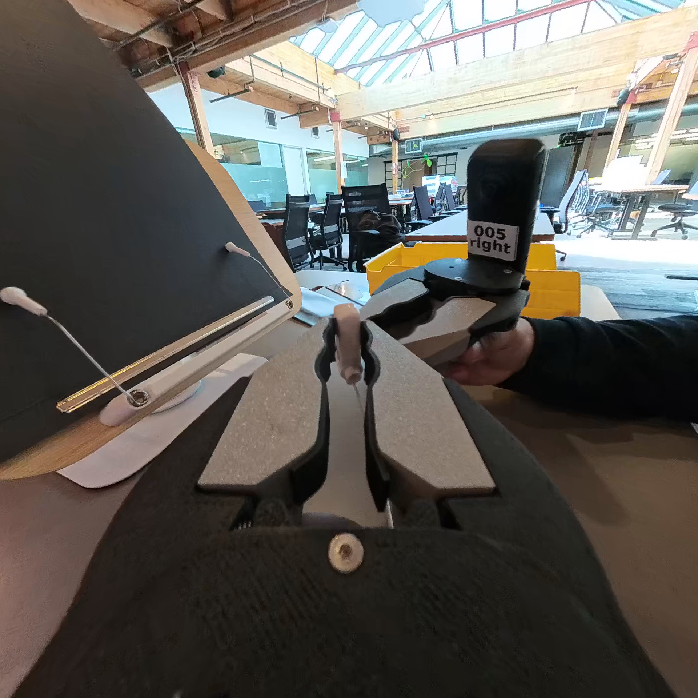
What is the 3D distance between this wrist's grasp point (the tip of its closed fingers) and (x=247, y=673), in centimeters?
12.8

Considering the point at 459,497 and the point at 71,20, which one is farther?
the point at 71,20

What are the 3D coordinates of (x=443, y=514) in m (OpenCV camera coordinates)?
(0.020, 0.035, 0.062)

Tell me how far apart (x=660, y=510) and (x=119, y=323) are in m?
0.398

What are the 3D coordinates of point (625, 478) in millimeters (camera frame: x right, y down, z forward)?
(207, 97, 220)

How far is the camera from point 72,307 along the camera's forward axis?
19.4 cm

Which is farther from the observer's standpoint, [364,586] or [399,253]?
[399,253]

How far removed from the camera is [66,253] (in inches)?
8.02

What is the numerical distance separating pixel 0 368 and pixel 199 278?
0.502 feet

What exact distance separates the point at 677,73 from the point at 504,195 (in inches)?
298.94

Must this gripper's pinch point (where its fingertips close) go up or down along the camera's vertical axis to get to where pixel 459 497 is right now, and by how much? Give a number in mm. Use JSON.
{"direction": "down", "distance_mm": 47}

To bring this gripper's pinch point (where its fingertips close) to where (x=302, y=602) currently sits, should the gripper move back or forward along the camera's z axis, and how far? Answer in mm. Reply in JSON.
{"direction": "back", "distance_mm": 108}

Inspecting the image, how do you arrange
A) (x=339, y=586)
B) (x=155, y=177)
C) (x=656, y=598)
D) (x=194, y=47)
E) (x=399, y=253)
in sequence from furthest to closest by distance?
(x=194, y=47), (x=399, y=253), (x=155, y=177), (x=656, y=598), (x=339, y=586)

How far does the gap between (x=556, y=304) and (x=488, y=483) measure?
39.8 centimetres

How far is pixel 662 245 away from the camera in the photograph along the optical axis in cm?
407.2

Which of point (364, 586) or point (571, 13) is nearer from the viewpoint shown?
point (364, 586)

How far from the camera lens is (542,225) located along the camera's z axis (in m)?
1.728

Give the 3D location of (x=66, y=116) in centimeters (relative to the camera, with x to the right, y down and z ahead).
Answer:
(-23.7, -19.5, 24.5)

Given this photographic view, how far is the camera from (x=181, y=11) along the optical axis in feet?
11.695

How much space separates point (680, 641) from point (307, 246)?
325.3 cm

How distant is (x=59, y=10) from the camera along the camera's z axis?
29.3cm

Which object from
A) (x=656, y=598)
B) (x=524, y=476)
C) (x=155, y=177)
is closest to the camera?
(x=524, y=476)

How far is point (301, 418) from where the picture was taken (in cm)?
8.0

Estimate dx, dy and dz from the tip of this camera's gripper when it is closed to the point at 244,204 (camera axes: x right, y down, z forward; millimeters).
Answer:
(-136, -174, 230)

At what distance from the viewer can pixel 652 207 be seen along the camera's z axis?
4.539 meters

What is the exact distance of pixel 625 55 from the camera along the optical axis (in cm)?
447.2
